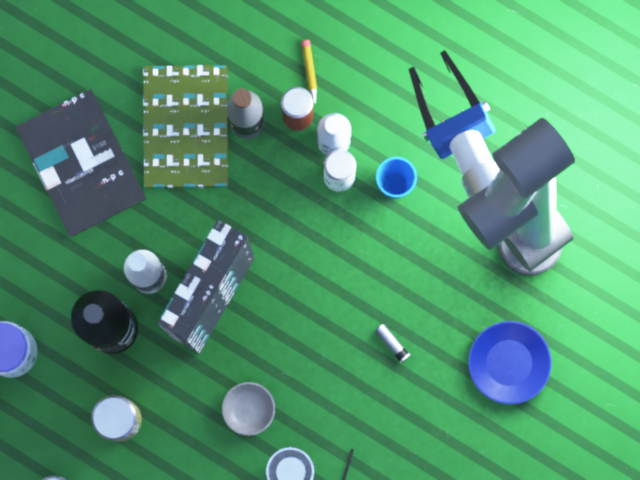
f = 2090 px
Estimate the camera's range to point <140, 199>.
3.59 m
The book near <185, 126> from the bottle near <145, 271>, distance?
0.33 m
Tell me if the book near <185, 126> is nearer to the camera than 1 m. (Y/N)
N
The can near <339, 170> — depth?
3.47 m
Is the bottle near <145, 271> nearer than 1.6 m to the camera or not? (Y/N)
N
